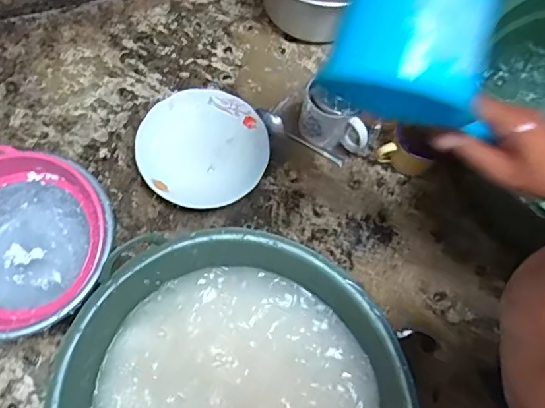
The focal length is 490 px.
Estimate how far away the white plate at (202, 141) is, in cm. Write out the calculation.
Edges: (134, 149), (270, 149)
Actual span ~ 20.8 cm
Apparent span = 270 - 134 = 136 px
Distance = focal length * actual span / apparent span = 490 * 20.8 / 136 = 74.9 cm
